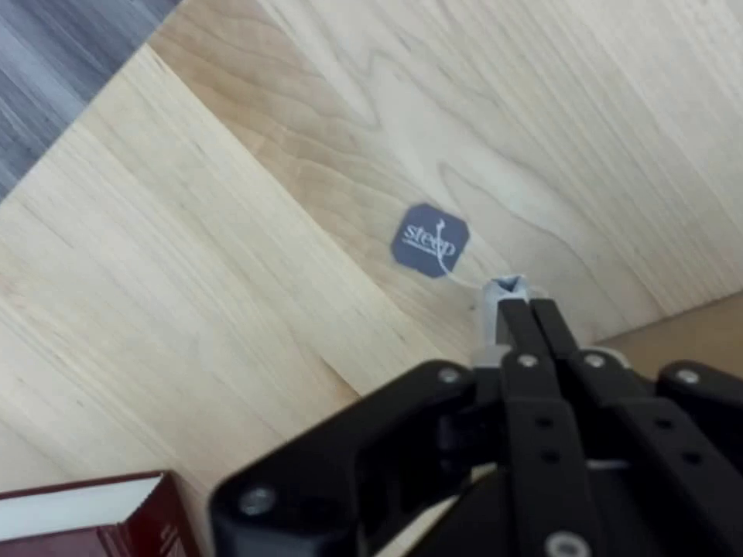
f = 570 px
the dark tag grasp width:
2.8cm
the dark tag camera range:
23.5cm
